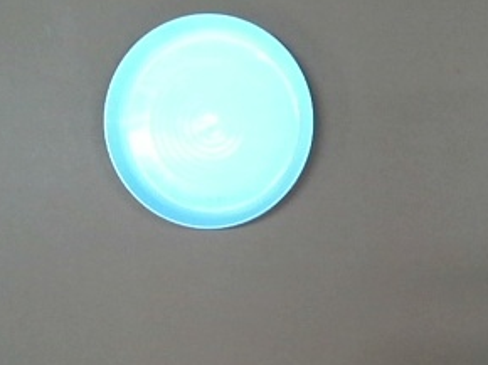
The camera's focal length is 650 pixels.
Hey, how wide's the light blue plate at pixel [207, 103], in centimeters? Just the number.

18.3

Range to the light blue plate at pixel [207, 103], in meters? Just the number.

0.580

